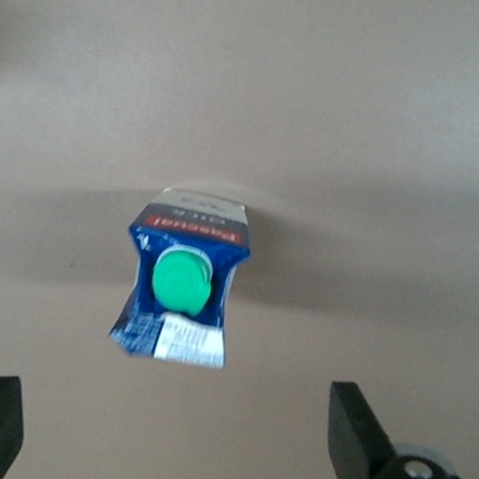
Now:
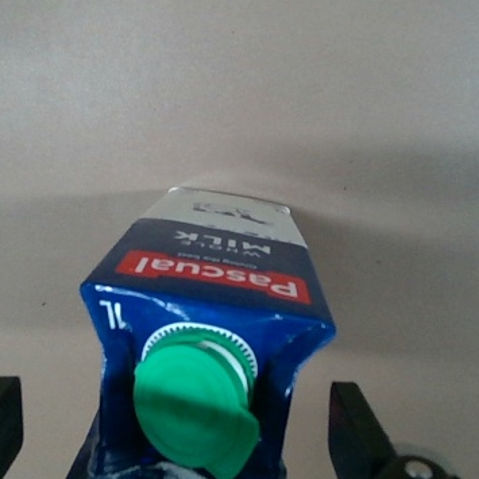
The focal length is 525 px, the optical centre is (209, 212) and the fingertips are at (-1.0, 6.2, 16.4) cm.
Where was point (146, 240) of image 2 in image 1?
[157, 211]
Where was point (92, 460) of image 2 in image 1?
[130, 309]
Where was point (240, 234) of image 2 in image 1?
[209, 214]
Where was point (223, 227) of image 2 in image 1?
[199, 210]
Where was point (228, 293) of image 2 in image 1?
[201, 236]
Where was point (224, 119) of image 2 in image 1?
[204, 144]
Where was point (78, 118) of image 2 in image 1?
[105, 138]
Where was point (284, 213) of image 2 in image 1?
[239, 208]
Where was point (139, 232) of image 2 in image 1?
[152, 208]
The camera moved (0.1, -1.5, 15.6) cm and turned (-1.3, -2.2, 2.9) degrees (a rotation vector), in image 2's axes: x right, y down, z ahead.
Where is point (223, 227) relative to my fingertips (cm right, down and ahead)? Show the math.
Match in image 1: (199, 210)
Lens distortion: small, but there's too little parallax to triangulate reliably
Depth ≈ 22.8 cm
Right of the camera = (x - centre x) × depth / focal length = (223 - 209) × 22.8 / 525 = 0.6 cm
Down from the camera = (y - centre y) × depth / focal length = (227 - 212) × 22.8 / 525 = 0.7 cm
Offset = (right, down, depth) - fingertips = (0.6, 0.7, 22.8) - (-1.0, 6.2, 16.4) = (1.6, -5.5, 6.4) cm
Between the fingers? no
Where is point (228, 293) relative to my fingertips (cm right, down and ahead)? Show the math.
Match in image 1: (201, 236)
Lens distortion: small
Corrected for the turn = (201, 236) rotated by (1.3, 2.2, -2.9) degrees = (222, 224)
Disparity in y = 224 - 293 = -69 px
Pixels from centre = 224 - 212 = 12 px
Depth = (focal length × move down - pixels from centre × move ahead) / disparity = (525 × (-1.5) - 12 × 15.6) / (-69) = (-787.5 - 187.2) / (-69) = -974.7 / (-69) = 14.1 cm
Right of the camera = (x - centre x) × depth / focal length = (228 - 209) × 14.1 / 525 = 0.5 cm
Down from the camera = (y - centre y) × depth / focal length = (293 - 212) × 14.1 / 525 = 2.2 cm
Offset = (right, down, depth) - fingertips = (0.5, 2.2, 14.1) - (-1.0, 6.2, 16.4) = (1.5, -4.0, -2.3) cm
Between the fingers? no
